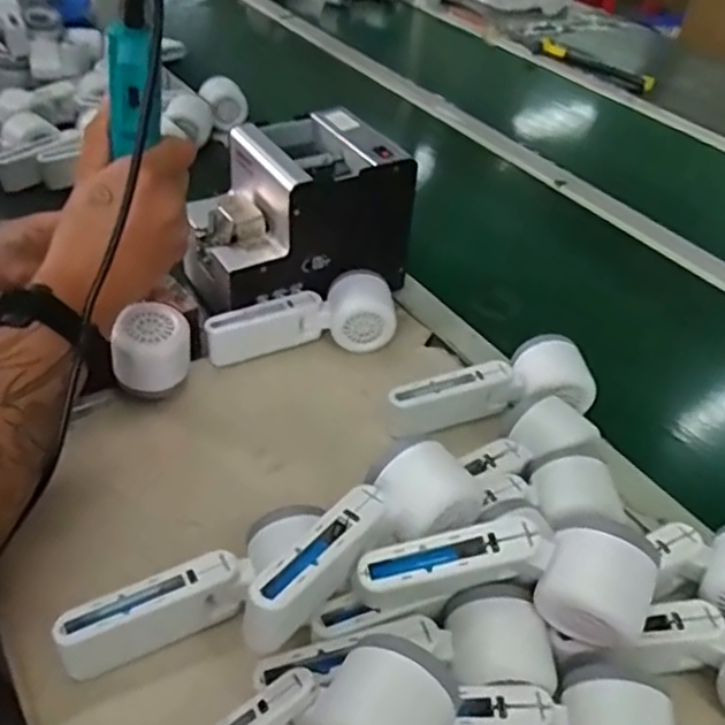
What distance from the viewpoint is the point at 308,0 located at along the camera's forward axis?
54.42 inches

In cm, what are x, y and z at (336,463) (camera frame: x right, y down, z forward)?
(-2.0, 7.8, 56.2)

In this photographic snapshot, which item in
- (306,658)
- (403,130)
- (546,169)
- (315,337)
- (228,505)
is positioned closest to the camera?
(306,658)

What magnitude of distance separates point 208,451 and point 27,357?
14.6 cm

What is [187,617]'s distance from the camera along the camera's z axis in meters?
0.420

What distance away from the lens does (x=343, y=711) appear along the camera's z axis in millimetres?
316

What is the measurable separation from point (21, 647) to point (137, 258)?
246 mm

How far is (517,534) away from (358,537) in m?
0.090

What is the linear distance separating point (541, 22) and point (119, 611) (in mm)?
1310

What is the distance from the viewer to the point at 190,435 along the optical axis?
52.6 cm

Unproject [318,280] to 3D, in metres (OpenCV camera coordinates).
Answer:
(-0.038, -0.071, 0.628)

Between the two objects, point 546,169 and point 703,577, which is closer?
point 703,577

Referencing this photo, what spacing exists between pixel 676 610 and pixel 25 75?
2.972 ft

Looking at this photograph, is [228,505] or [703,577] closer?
[703,577]

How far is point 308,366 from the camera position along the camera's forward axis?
633mm

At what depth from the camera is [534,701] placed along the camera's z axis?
0.380 metres

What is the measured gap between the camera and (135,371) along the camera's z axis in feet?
1.736

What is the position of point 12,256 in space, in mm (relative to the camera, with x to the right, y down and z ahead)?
(-271, -82, 559)

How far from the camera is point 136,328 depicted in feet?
1.745

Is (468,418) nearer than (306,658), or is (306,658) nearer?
(306,658)

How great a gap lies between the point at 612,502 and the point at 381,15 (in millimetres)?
1236

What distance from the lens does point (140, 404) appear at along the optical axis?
0.560m

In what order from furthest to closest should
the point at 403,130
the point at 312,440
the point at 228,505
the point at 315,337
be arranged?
the point at 403,130
the point at 315,337
the point at 312,440
the point at 228,505
